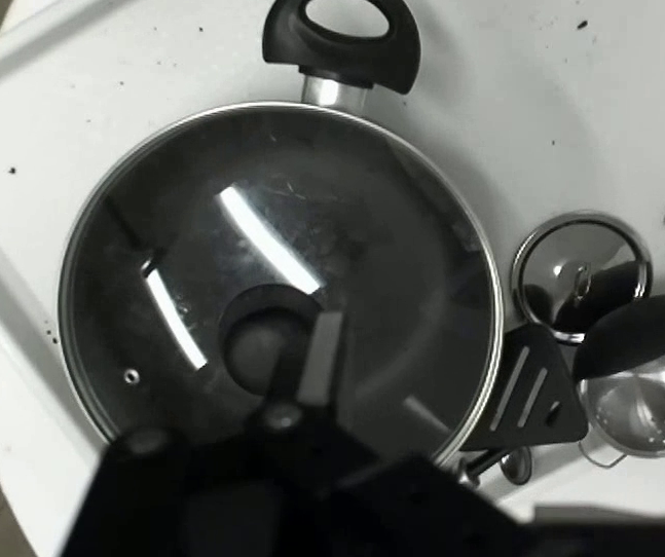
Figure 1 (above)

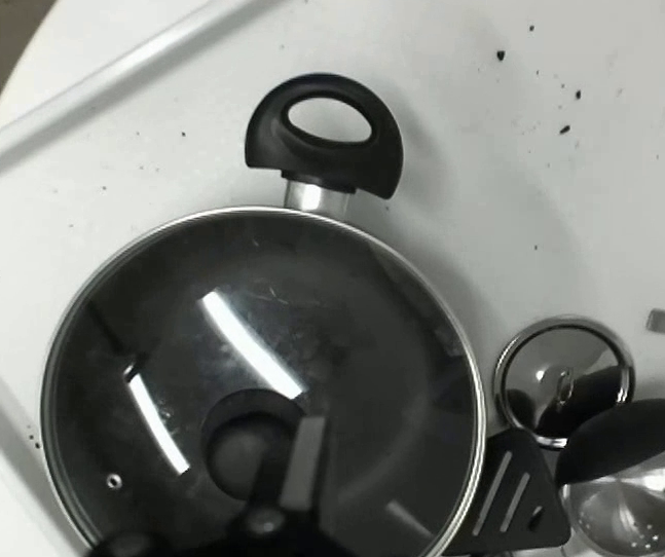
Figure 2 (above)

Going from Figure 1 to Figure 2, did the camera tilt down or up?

Up.

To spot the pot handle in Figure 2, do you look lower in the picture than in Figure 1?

Yes.

